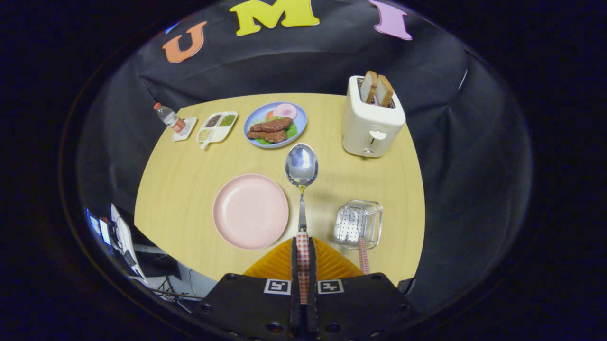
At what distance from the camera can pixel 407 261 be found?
27.2 centimetres

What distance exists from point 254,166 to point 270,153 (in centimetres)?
6.2

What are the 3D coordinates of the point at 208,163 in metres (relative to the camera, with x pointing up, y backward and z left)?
(0.036, -0.413, 0.318)

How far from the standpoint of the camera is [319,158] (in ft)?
1.361

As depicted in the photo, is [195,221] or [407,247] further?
[195,221]

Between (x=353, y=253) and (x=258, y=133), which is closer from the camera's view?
(x=353, y=253)

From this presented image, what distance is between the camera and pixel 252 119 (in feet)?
1.486

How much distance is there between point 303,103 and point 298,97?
54mm

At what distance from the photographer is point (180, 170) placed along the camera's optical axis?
0.404m

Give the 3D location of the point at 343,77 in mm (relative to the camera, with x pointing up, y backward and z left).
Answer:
(471, -513, -153)

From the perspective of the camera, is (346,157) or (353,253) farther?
(346,157)

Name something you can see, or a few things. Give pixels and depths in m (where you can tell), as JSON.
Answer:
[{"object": "small white dish", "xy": [187, 130], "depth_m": 0.463}, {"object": "red-and-white checked handle", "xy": [363, 255]}]

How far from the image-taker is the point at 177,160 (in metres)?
0.422

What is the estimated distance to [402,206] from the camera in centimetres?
34.5

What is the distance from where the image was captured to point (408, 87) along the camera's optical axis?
1.579 feet

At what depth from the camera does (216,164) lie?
0.412 meters

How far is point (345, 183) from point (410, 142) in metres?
0.303

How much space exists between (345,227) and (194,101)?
1.027 metres
